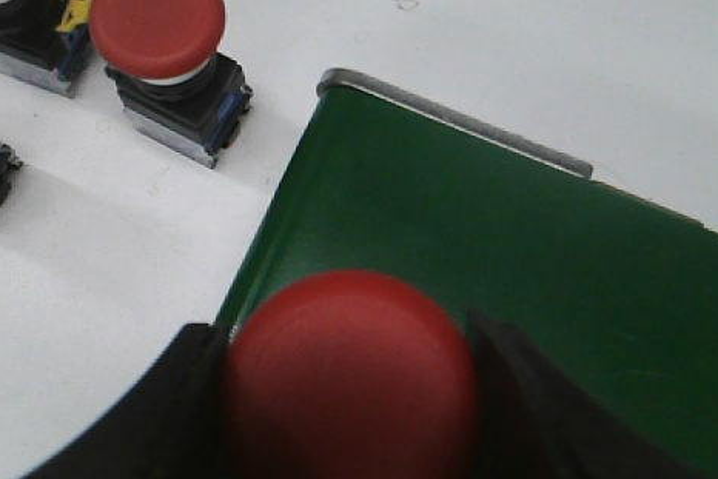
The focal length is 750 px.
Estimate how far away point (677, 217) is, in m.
0.21
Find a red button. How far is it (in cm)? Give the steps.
Position in the image: (159, 10)
Opposite edges: (90, 18), (224, 18)
Size in the image = 224 − 90 = 134 px
Physical size ≈ 3.7 cm
Depth = focal length × physical size / size in the image = 750 × 3.7 / 134 = 20.7 cm
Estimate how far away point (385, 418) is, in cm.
10.4
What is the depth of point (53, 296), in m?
0.27
